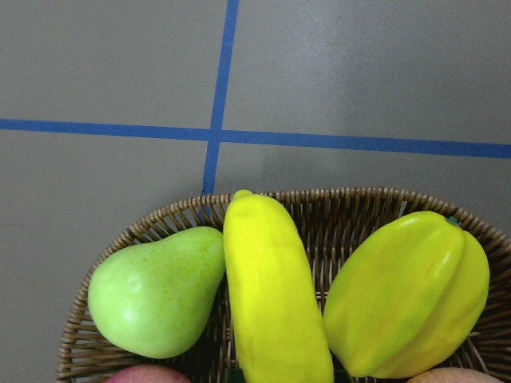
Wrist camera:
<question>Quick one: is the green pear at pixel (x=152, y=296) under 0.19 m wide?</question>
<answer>Yep</answer>
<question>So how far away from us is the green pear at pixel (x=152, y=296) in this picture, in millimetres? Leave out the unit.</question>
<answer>203</answer>
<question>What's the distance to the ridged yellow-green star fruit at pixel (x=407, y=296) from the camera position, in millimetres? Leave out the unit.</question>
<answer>183</answer>
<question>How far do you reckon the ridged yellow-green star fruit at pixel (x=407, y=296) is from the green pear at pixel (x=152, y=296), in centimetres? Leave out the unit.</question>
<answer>13.4</answer>
